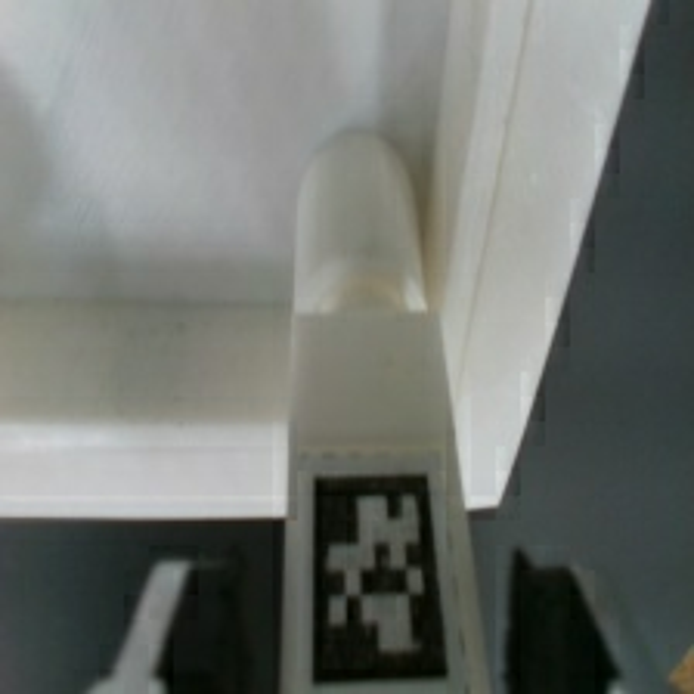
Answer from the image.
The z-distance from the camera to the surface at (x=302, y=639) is 2.5 inches.
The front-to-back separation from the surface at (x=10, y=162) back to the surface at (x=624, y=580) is 4.6 inches.
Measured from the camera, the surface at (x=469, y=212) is 4.1 inches away.
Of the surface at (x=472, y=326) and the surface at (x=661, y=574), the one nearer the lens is the surface at (x=472, y=326).
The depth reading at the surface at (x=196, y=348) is 5.6 inches.
